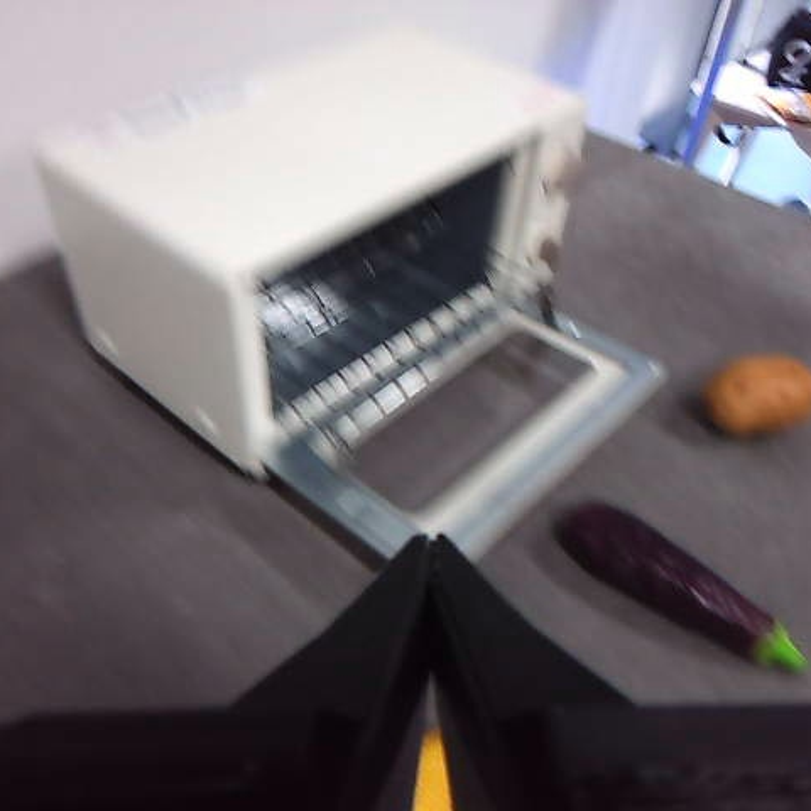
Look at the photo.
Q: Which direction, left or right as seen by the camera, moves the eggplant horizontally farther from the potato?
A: Left.
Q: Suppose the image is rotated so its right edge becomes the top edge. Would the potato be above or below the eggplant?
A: Above.
